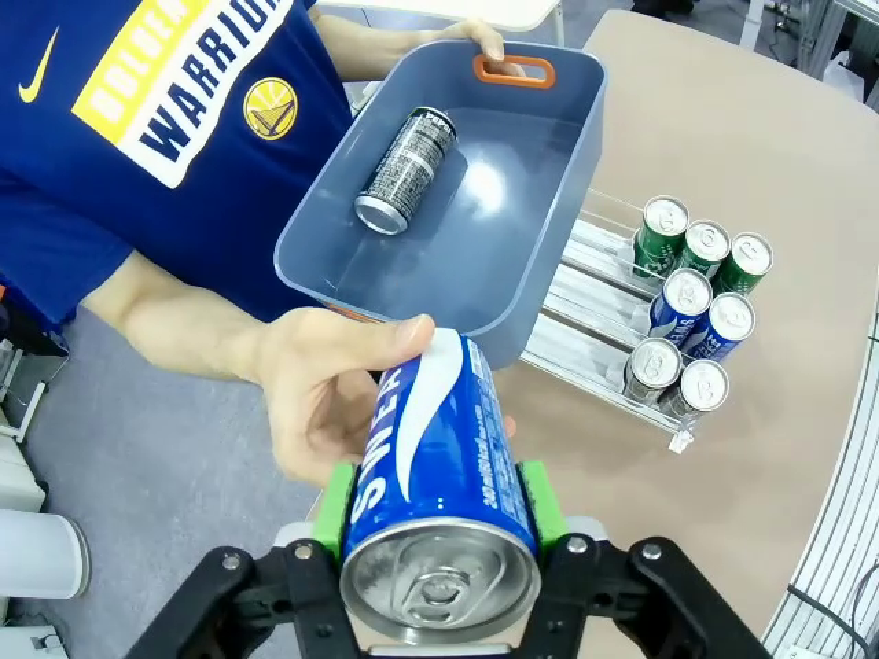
Measured side to side, is the black can larger than 3 centimetres? (Y/N) -> Y
Is the tub or the black can the nearer one? -> The tub, I think.
Measure the straight-line distance from the tub near (543, 262) to the black can near (408, 168). No need to be exact. -> I'd say 18 centimetres.
